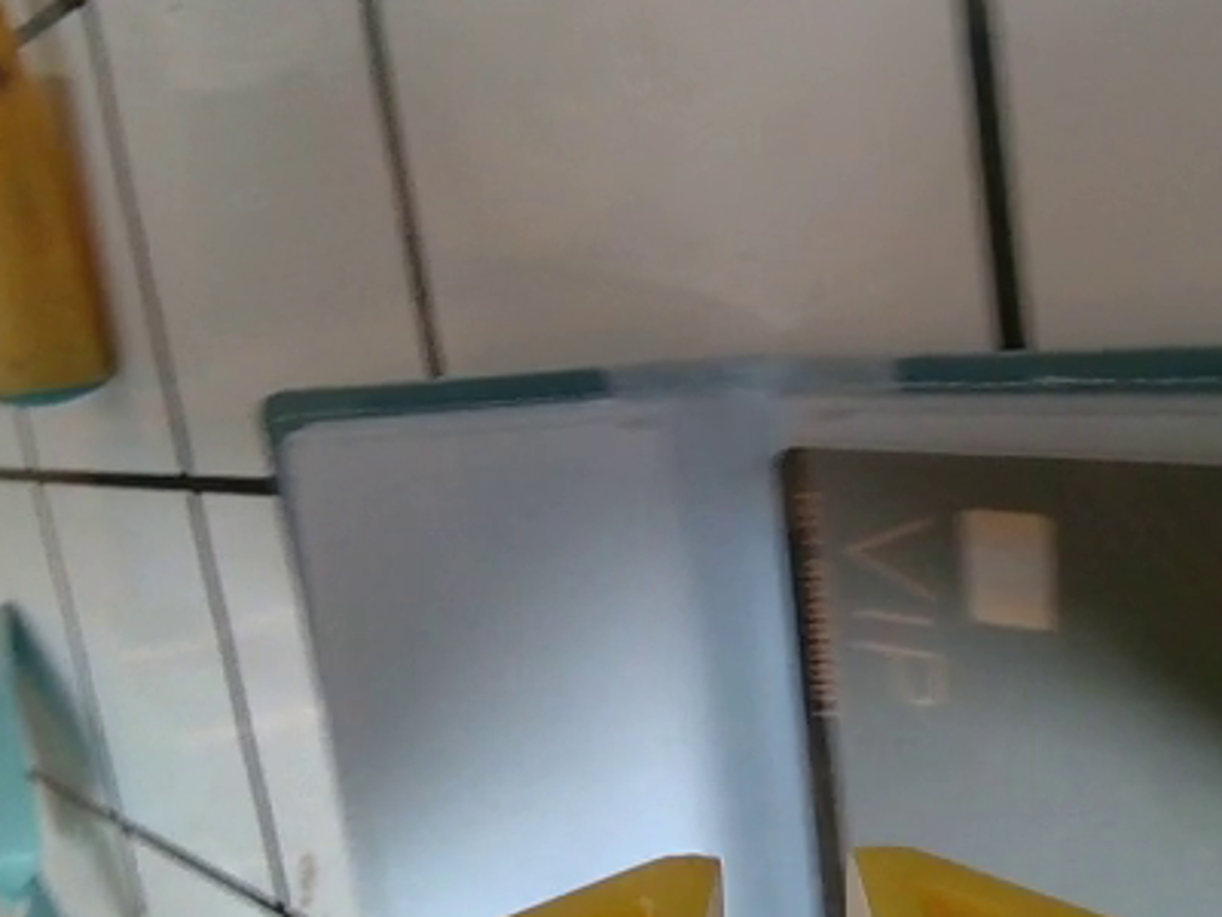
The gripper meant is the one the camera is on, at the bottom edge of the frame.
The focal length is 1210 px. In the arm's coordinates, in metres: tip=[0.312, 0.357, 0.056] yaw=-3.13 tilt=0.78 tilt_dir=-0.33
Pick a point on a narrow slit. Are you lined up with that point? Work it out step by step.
Narrow slit: at (823, 777)
Going straight down, the gripper lands at: (1005, 771)
Gap right in the picture ≈ -0.022 m
Gap up in the picture ≈ -0.007 m
Picture right, in the arm's axes = (cos(yaw), sin(yaw)) = (cos(-3.13), sin(-3.13)) = (-1.000, -0.012)
Picture up, in the arm's axes = (-sin(yaw), cos(yaw)) = (0.012, -1.000)
Move = gap right * picture right + gap up * picture up = -0.022 * (-1.000, -0.012) + (-0.007) * (0.012, -1.000) = (0.022, 0.007) m
Target = tip + move = (0.312, 0.357) + (0.022, 0.007) = (0.334, 0.364) m
Length of the move = sqrt(0.022^2 + 0.007^2) = 0.023 m
Lined up (within 0.02 m)? 0.023 >= 0.02, so no
